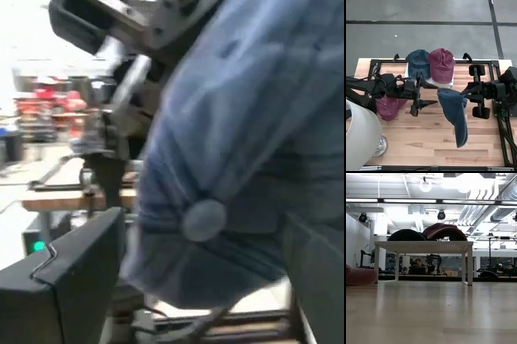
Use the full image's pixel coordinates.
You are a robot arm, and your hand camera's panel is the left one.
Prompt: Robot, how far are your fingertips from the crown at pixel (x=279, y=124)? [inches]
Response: Something like 1.8 inches.

